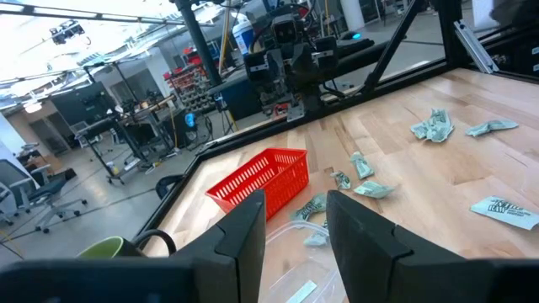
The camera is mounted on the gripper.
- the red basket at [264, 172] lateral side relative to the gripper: left
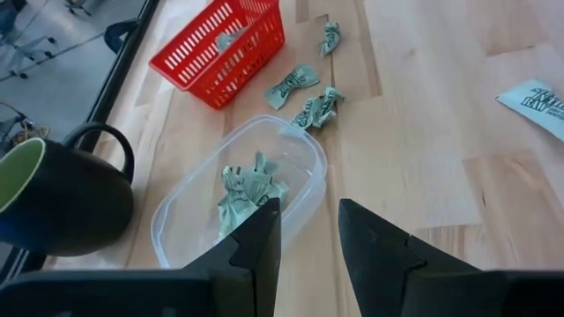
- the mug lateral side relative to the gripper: left
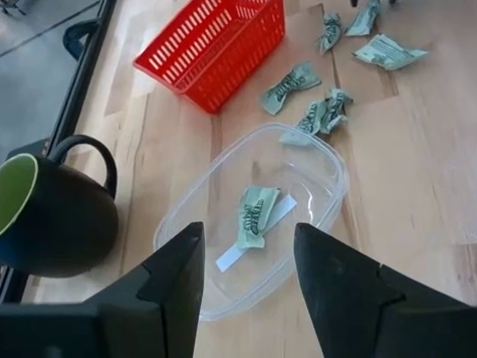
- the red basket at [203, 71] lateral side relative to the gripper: left
